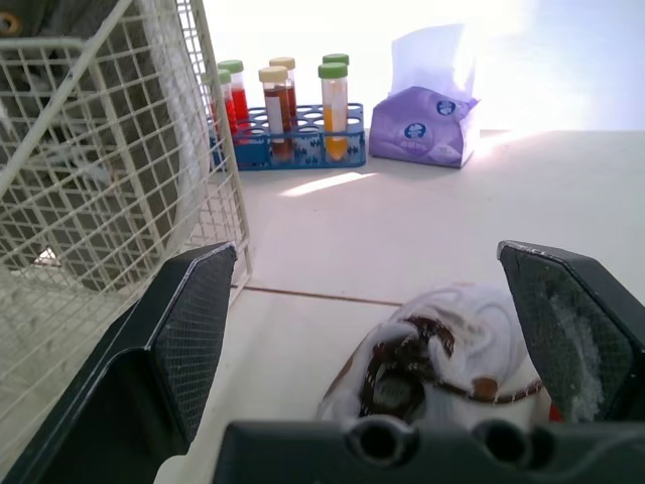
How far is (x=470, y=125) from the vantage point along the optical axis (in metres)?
0.491

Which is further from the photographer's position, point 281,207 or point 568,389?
point 281,207

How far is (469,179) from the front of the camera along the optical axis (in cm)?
44.2

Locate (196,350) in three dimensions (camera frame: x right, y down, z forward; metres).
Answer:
(-0.024, 0.021, 0.074)

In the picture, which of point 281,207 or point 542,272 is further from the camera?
point 281,207

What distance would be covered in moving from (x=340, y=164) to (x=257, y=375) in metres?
0.325

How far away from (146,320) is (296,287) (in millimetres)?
240

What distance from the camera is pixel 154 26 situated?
195 millimetres

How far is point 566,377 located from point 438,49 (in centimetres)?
58.7

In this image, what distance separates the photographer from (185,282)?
72 millimetres

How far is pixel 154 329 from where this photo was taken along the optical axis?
6.2cm

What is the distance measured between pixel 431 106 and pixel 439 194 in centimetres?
11.7

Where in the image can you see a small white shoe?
(442, 342)

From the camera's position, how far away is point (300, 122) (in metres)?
0.513

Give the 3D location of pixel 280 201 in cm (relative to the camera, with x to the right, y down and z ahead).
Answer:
(-4.4, -4.5, 43.5)

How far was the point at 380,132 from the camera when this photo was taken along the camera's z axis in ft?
1.565

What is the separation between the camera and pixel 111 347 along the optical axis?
5.9 cm

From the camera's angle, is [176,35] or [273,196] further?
[273,196]
